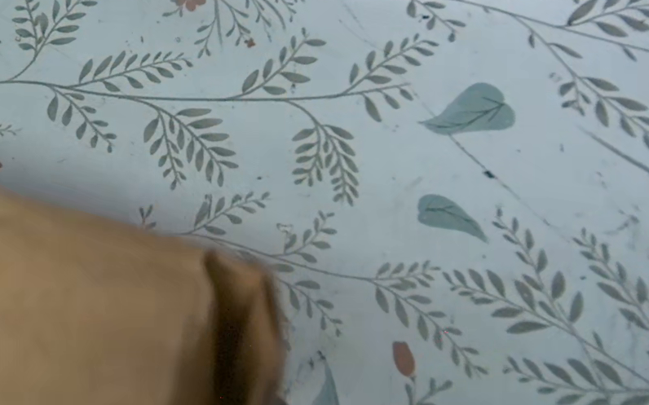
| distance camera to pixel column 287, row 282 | 20.3 cm |
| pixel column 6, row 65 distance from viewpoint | 20.3 cm |
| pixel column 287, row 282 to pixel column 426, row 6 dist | 11.8 cm |
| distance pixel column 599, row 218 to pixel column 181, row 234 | 14.2 cm |
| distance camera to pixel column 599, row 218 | 22.5 cm |
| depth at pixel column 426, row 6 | 23.6 cm |
